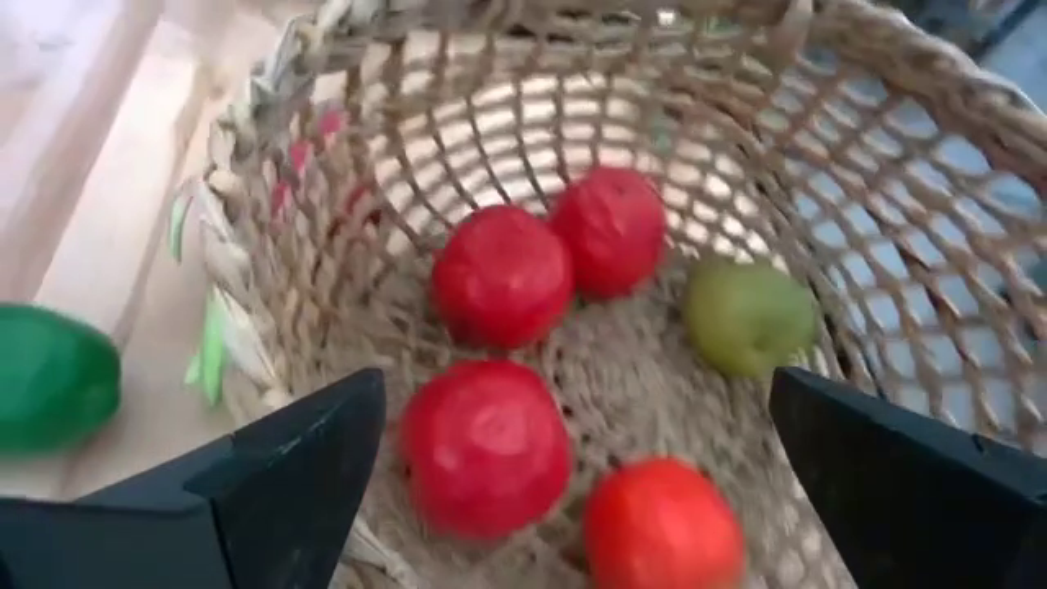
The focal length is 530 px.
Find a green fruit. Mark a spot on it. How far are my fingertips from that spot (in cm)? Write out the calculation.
Where the fingertips would meet: at (577, 387), depth ≈ 10.9 cm
Green fruit: at (59, 357), depth ≈ 21.6 cm
Forward = object depth - fingertip depth = 21.6 - 10.9 = 10.7 cm
Right of the fingertips ≈ -20.3 cm
Down from the fingertips ≈ 0.6 cm
Straight-line distance = √(forward² + right² + down²) = √(10.7² + (-20.3)² + 0.6²) = 23.0 cm
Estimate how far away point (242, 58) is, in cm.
41.2
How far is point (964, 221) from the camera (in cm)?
24.5
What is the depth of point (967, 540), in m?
0.06
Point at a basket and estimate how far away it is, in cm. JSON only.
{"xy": [841, 154], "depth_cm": 26.6}
